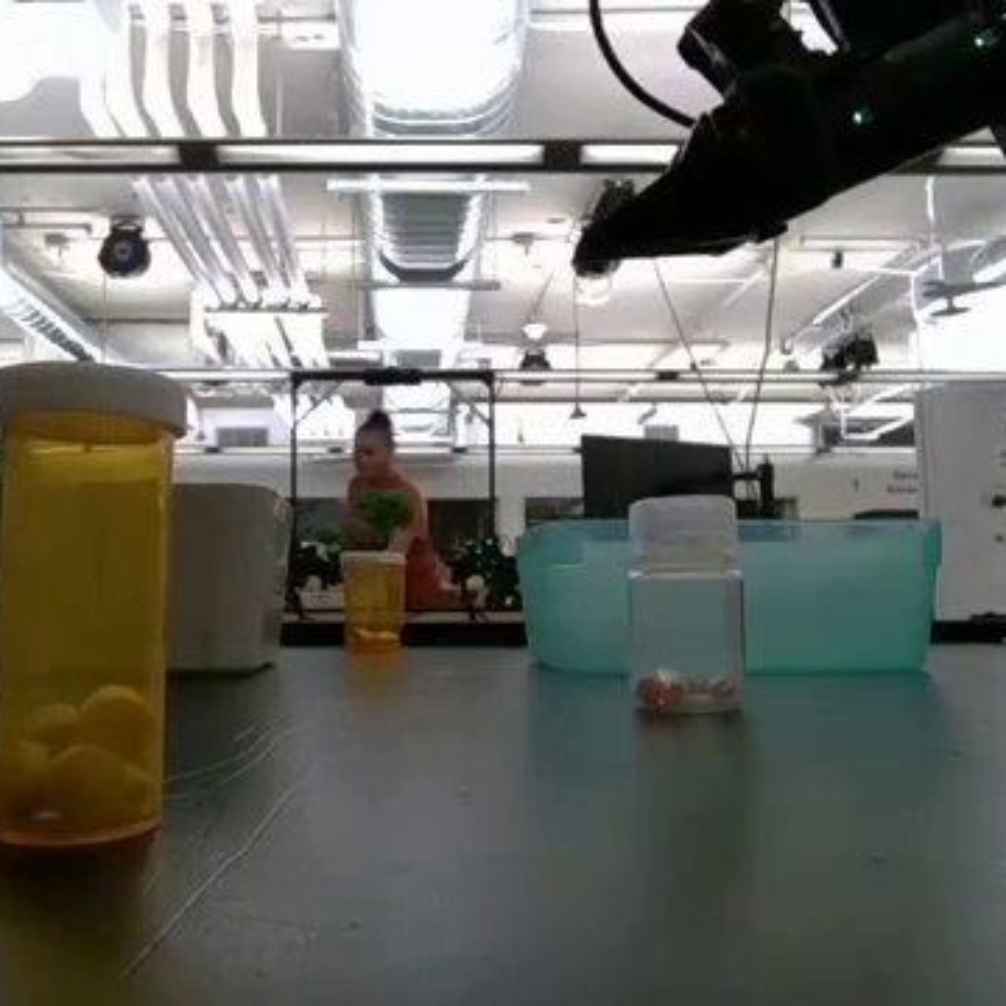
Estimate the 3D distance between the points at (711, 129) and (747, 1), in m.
0.060
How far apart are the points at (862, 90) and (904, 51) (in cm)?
2.6
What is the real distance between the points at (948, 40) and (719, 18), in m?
0.103
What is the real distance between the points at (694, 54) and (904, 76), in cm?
10.0
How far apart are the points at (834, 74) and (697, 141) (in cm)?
7.7
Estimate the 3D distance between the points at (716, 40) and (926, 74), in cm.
9.5
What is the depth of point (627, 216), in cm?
44.4
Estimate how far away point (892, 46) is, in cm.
42.7
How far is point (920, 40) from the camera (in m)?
0.422
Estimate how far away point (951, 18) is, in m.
0.423
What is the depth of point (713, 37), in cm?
43.1
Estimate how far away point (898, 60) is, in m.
0.422
